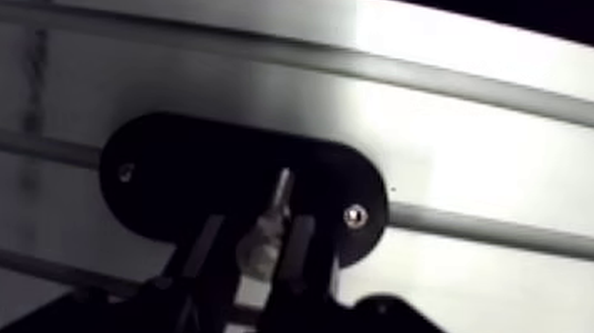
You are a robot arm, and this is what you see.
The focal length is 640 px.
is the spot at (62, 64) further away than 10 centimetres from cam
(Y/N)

Y

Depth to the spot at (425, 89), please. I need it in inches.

8.7 inches, roughly.

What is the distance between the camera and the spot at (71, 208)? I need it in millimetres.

I'd say 238 millimetres.

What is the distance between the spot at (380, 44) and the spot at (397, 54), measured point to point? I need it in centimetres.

About 0.7 centimetres, straight-line.

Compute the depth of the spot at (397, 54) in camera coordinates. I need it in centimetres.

Around 21.6 centimetres.

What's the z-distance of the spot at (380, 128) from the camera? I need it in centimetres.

Roughly 22.1 centimetres from the viewpoint.

